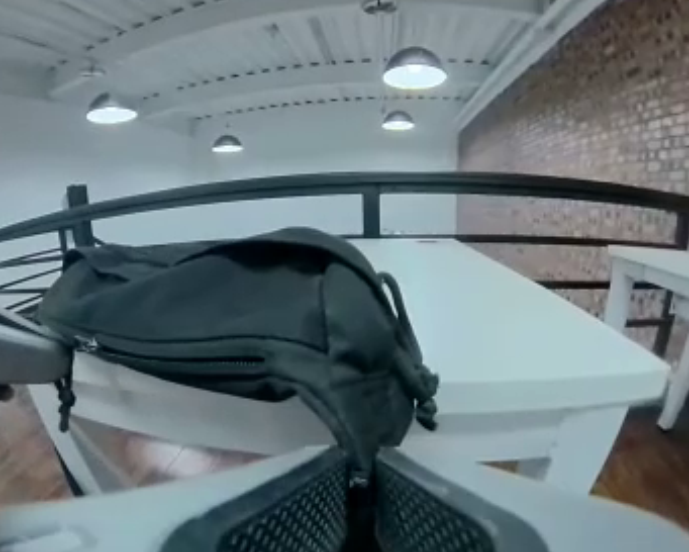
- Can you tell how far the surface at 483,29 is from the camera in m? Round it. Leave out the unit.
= 3.0
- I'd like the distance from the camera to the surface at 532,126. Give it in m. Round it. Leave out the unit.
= 2.8
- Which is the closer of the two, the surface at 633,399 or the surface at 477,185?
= surface at 633,399
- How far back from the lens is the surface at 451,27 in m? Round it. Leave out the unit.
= 3.0
